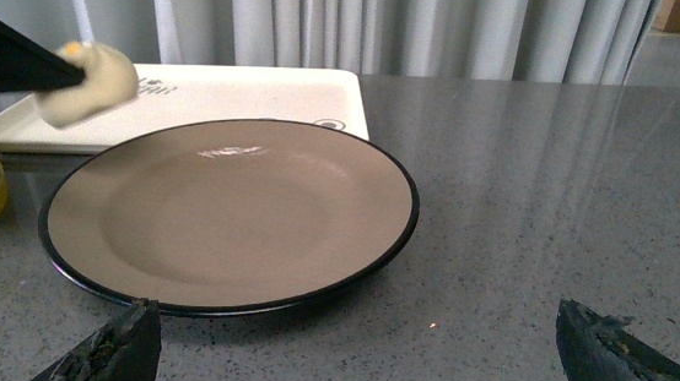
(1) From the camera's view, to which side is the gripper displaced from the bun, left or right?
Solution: right
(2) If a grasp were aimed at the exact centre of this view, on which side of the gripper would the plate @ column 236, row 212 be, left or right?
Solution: left
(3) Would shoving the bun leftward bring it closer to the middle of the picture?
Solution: no
